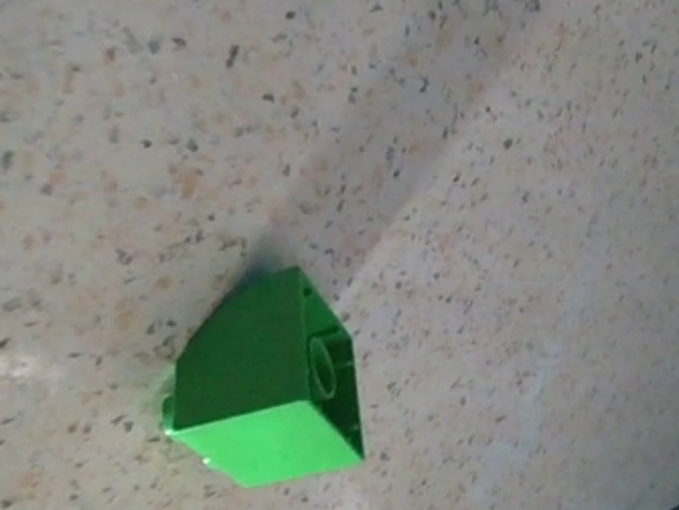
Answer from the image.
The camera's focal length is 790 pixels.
- Tell me the distance between the camera and the point at (27, 446). Report lengths in centimetres. Format: JSON
- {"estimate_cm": 13.9}
- Tell me the distance between the camera and the stray green brick @ (272, 381). Report lengths in centimetres. Format: JSON
- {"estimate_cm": 14.7}
- Tell me the distance between the camera and the point at (9, 189). Report lengths in centimetres. Format: JSON
- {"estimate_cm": 12.0}
- Tell me the distance between the camera and the point at (633, 470). Report lengths in centimetres. Format: JSON
- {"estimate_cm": 43.8}
- Tell me the distance between the camera and the point at (124, 387). Report lengths in centimetres. Format: JSON
- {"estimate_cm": 15.2}
- Tell me the distance between the camera and the point at (268, 3). Report lengths in centimetres. Format: JSON
- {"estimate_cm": 14.5}
